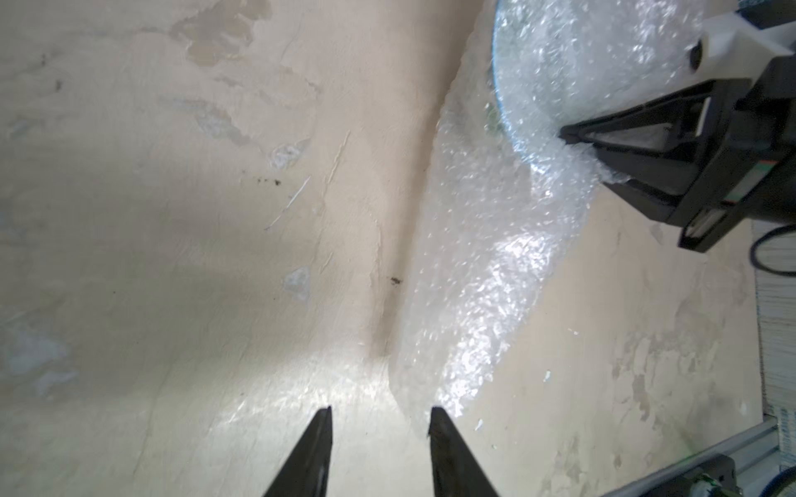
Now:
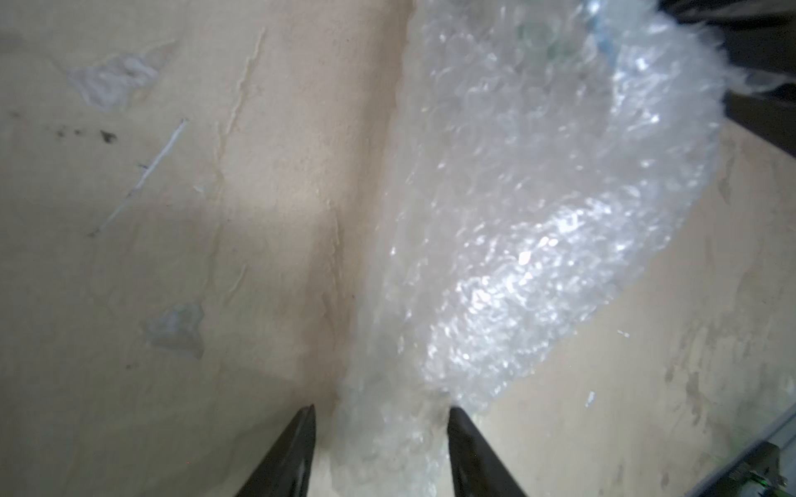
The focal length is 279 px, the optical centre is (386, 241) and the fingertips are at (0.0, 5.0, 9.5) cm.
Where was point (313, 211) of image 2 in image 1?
[367, 225]
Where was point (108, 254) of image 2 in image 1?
[271, 239]
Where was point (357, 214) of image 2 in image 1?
[392, 229]
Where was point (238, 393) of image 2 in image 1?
[323, 323]
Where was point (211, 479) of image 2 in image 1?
[306, 370]
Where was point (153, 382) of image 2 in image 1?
[284, 309]
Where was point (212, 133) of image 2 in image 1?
[322, 182]
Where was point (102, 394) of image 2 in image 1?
[261, 311]
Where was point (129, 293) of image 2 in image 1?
[278, 260]
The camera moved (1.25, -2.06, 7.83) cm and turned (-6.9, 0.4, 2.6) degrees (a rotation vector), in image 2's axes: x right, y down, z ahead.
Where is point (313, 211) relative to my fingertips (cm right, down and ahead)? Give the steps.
In image 1: (367, 225)
Lens distortion: small
Without the rotation = (367, 225) rotated by (6.9, -0.4, -2.6) degrees = (363, 192)
Disparity in x = 363 - 313 = 50 px
Pixels from centre = 363 - 386 = -23 px
Depth = (focal length * move right - pixels from centre * move ahead) / disparity = (279 * 1.25 - (-23) * 7.83) / 50 = (348.75 - (-180.09)) / 50 = 528.84 / 50 = 10.6 cm
Right of the camera = (x - centre x) * depth / focal length = (313 - 386) * 10.6 / 279 = -2.8 cm
Down from the camera = (y - centre y) * depth / focal length = (211 - 241) * 10.6 / 279 = -1.1 cm
From the fingertips = (right, down, depth) - fingertips = (-2.8, -1.1, 10.6) - (0.0, 5.0, 9.5) = (-2.8, -6.1, 1.1) cm
Between the fingers? no
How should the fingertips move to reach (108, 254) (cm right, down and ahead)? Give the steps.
In image 1: (271, 239)
Lens distortion: small
Without the rotation = (271, 239) rotated by (6.9, -0.4, -2.6) degrees = (267, 211)
Disparity in x = 267 - 108 = 159 px
Pixels from centre = 267 - 386 = -119 px
Depth = (focal length * move right - pixels from centre * move ahead) / disparity = (279 * 1.25 - (-119) * 7.83) / 159 = (348.75 - (-931.77)) / 159 = 1280.52 / 159 = 8.1 cm
Right of the camera = (x - centre x) * depth / focal length = (108 - 386) * 8.1 / 279 = -8.1 cm
Down from the camera = (y - centre y) * depth / focal length = (254 - 241) * 8.1 / 279 = 0.4 cm
From the fingertips = (right, down, depth) - fingertips = (-8.1, 0.4, 8.1) - (0.0, 5.0, 9.5) = (-8.1, -4.6, -1.4) cm
Between the fingers? no
